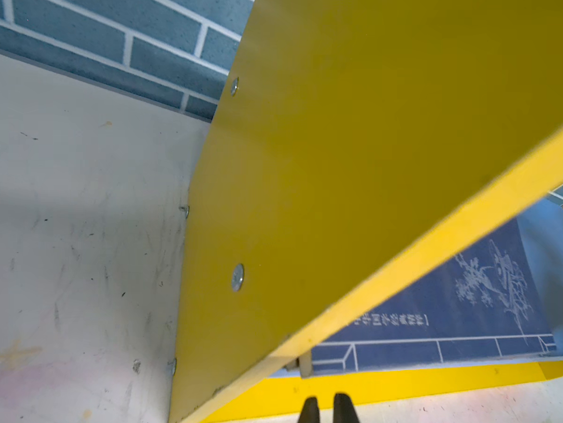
From the camera's viewpoint, is the point at [533, 128] closer in than the point at [543, 292]?
yes

Along the viewing direction, how far away is the point at [539, 358]? I need it in centimetres. Digits only.
18.9

I need the actual distance from the point at [24, 350] to the point at [265, 412], not the on-screen one. I need it in centimetres. Digits only.
15.7

